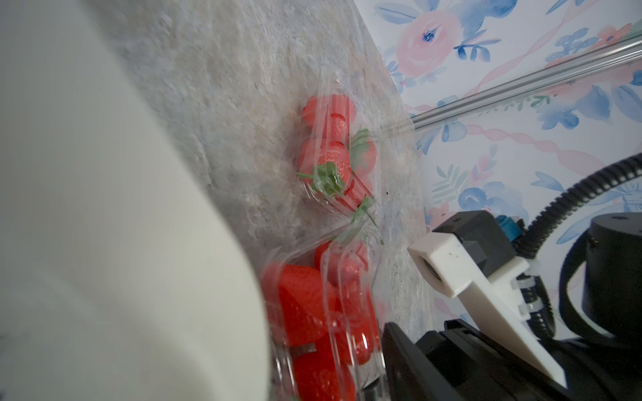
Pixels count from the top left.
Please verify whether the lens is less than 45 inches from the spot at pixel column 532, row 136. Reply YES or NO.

YES

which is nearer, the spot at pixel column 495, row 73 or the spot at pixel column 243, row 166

the spot at pixel column 243, row 166

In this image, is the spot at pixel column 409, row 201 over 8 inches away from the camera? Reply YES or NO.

YES

